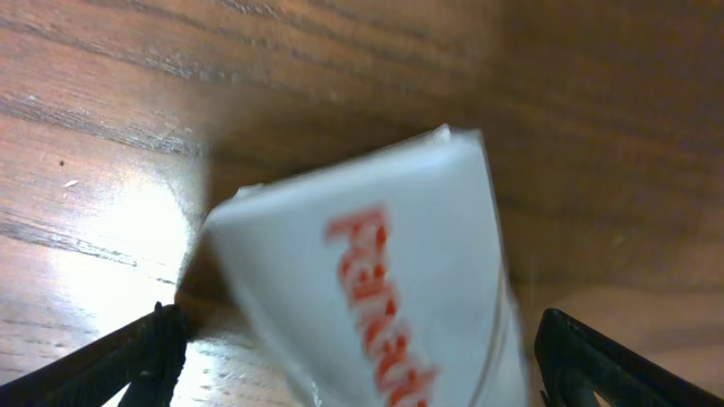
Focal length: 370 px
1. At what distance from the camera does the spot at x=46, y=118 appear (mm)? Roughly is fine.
81
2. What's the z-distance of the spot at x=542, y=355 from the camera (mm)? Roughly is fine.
92
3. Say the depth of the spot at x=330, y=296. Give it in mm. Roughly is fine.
94
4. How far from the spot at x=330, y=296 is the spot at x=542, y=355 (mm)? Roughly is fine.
56
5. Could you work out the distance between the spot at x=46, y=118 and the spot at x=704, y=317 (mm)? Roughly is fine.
186
